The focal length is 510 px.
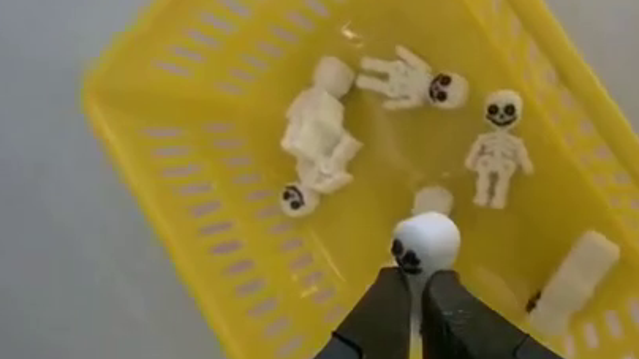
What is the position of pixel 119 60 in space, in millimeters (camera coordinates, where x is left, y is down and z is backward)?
(54, -32, -150)

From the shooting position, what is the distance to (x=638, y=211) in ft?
0.356

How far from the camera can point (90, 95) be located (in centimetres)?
15.4

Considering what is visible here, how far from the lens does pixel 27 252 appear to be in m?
0.257

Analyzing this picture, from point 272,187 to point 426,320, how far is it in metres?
0.100

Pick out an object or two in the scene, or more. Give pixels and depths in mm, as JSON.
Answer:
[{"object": "pale block", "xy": [571, 274], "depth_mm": 136}]

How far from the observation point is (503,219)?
0.497 feet

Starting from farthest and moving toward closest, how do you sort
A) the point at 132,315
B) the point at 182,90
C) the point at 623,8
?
1. the point at 132,315
2. the point at 182,90
3. the point at 623,8

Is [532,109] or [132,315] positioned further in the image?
[132,315]

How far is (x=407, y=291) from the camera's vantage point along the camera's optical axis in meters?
0.092

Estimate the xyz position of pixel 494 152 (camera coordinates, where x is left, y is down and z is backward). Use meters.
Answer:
(-0.051, -0.008, -0.146)

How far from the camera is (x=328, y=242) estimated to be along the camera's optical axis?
7.05 inches

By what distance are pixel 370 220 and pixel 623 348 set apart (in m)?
0.084

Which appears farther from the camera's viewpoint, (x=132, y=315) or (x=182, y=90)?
(x=132, y=315)

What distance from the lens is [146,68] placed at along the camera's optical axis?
155 millimetres

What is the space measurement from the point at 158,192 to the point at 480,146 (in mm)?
93

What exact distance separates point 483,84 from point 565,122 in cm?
2.8

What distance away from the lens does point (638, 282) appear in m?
0.131
